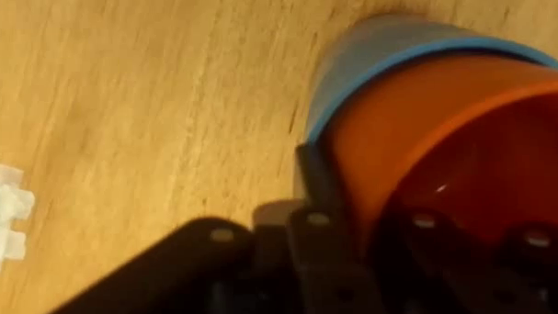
Prompt: Is the point at (x=45, y=11) further back in the scene than the orange cup at (x=555, y=163)? (Y/N)
Response: Y

Prompt: Is the point at (x=361, y=156) further back in the scene than the point at (x=114, y=223)? (Y/N)
Response: N

Prompt: Is the point at (x=219, y=234) further back in the scene than the point at (x=128, y=106)? (Y/N)
Response: N

Prompt: Please report the distance between the lens and the point at (x=159, y=124). Report lengths in millimeters. No need to be exact.
Response: 252

Prompt: What distance separates the point at (x=66, y=261) from the camera? Report lengths in millimeters. No need to be exact.
Response: 269

